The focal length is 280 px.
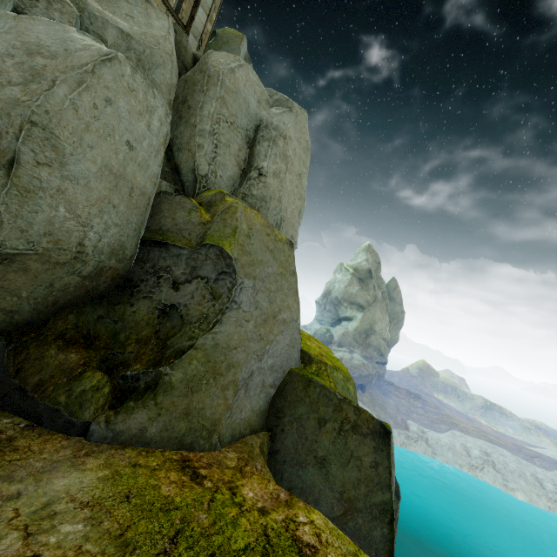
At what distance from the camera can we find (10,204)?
4.85 m

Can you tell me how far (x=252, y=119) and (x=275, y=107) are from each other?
2.79 m

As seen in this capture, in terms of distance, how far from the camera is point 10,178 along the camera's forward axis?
476cm

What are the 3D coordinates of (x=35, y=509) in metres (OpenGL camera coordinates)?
(-3.11, -2.96, -3.56)

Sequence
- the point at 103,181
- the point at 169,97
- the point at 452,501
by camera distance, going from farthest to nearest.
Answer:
the point at 452,501, the point at 169,97, the point at 103,181

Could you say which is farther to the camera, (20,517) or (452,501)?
(452,501)

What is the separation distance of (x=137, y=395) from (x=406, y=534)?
34.9m

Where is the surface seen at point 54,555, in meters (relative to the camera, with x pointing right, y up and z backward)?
(-2.49, -3.09, -3.10)

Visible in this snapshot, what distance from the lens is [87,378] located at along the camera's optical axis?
5684mm

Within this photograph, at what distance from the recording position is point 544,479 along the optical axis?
35.0 metres

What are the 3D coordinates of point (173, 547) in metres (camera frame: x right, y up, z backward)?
(-1.35, -3.46, -3.58)

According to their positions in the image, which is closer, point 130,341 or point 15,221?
point 15,221

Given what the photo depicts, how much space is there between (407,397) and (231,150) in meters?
56.4

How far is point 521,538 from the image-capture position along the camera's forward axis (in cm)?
2717

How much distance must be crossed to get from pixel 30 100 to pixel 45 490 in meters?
6.09

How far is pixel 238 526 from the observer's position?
165 inches

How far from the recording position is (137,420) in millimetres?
5543

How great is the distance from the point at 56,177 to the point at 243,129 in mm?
9075

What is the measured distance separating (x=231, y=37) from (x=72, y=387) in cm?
2374

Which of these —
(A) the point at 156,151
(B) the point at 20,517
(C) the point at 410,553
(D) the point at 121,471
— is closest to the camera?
(B) the point at 20,517

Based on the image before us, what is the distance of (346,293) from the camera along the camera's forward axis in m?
57.9

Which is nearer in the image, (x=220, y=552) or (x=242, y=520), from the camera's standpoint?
(x=220, y=552)

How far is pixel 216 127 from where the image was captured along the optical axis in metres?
11.1
